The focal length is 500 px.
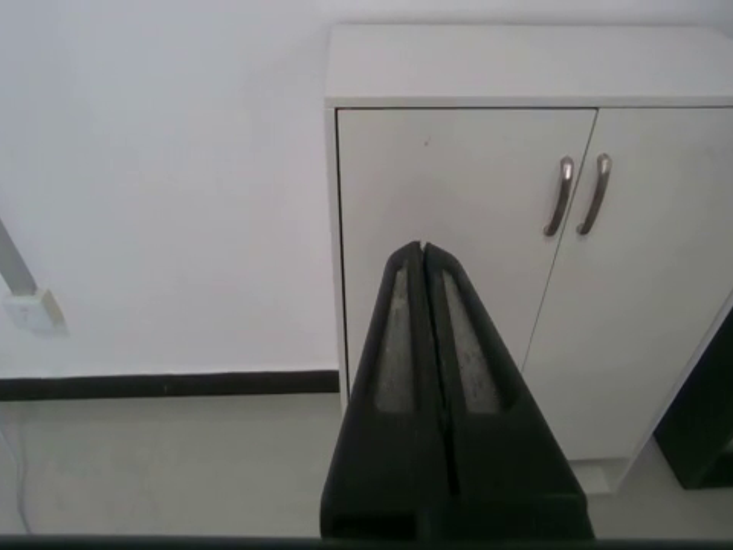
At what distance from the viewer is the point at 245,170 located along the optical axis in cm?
72.5

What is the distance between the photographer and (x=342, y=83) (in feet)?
1.364

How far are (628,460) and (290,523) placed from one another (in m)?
0.576

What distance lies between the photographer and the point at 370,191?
0.447 metres

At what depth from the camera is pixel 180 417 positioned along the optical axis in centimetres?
99.7

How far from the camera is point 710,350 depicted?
790mm

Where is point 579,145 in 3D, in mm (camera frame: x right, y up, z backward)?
(189, 115, -438)

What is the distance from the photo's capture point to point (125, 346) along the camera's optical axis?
94.5 centimetres

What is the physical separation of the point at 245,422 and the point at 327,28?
2.396ft

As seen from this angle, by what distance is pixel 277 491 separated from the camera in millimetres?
892

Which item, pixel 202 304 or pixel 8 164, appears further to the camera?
pixel 202 304

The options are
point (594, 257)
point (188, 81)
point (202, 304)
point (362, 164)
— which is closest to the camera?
point (362, 164)

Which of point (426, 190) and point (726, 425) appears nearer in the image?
point (426, 190)

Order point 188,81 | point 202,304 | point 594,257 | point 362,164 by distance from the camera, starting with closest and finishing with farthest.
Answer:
point 362,164
point 594,257
point 188,81
point 202,304

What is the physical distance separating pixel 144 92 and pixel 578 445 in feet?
2.661

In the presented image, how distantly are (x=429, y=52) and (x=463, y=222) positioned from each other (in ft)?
0.583

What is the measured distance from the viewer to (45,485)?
0.906m

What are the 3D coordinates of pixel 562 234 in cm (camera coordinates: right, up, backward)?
(20.0, 4.1, -50.1)

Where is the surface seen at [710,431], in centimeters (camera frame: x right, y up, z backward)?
(56.5, -25.7, -79.1)

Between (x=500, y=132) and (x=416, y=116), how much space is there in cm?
7.6

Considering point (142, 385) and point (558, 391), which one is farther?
point (142, 385)

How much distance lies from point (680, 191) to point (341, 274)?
343 millimetres

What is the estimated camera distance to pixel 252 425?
0.986 m
